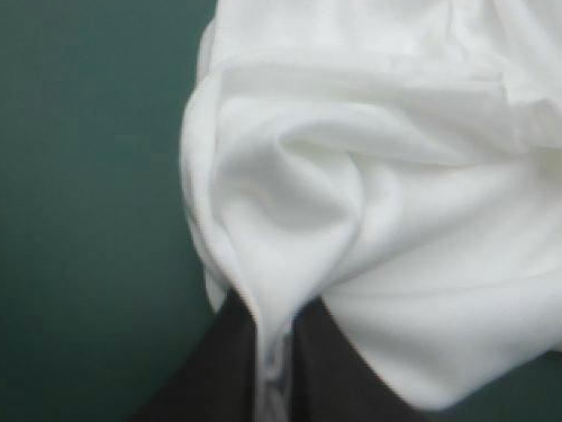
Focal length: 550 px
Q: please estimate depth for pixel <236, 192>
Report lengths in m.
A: 0.140 m
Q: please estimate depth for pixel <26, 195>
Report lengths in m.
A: 0.186 m
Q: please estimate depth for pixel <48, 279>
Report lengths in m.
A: 0.180 m
